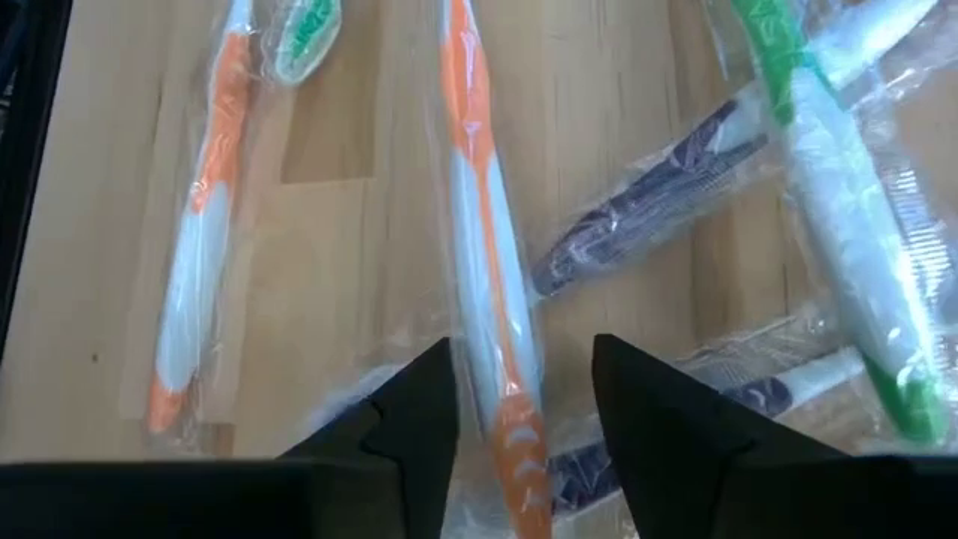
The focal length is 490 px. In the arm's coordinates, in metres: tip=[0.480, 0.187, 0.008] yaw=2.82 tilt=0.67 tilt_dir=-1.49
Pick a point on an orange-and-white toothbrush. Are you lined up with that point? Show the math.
Orange-and-white toothbrush: at (490, 285)
Spot straight below the gripper: (536, 351)
Offset right in the image ≈ -0.006 m
Offset up in the image ≈ 0.013 m
Image right, in the arm's axes = (cos(yaw), sin(yaw)) = (cos(2.82), sin(2.82)) = (-0.949, 0.316)
Image up, in the arm's axes = (-sin(yaw), cos(yaw)) = (-0.316, -0.949)
Move = offset right × image right + offset up × image up = -0.006 × (-0.949, 0.316) + 0.013 × (-0.316, -0.949) = (0.002, -0.014) m
New position = tip + move = (0.480, 0.187) + (0.002, -0.014) = (0.482, 0.173) m
Length of the move = √(0.002² + (-0.014)²) = 0.014 m
Lined up (within 0.02 m)? 0.014 < 0.02, so yes
